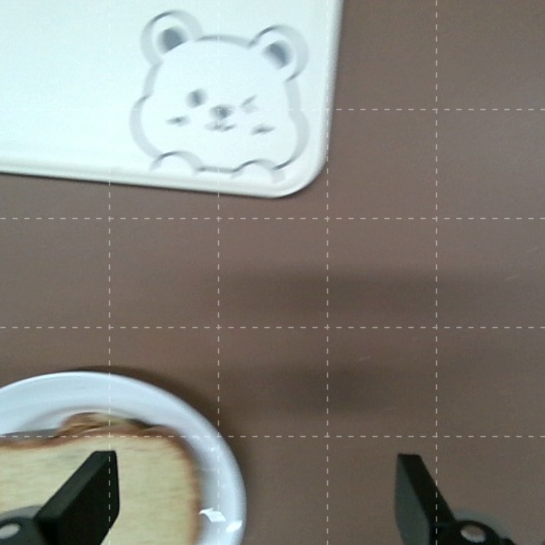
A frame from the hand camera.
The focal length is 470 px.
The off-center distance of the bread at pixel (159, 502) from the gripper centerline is eight centimetres to the left.
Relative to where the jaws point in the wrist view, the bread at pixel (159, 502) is eleven centimetres down.
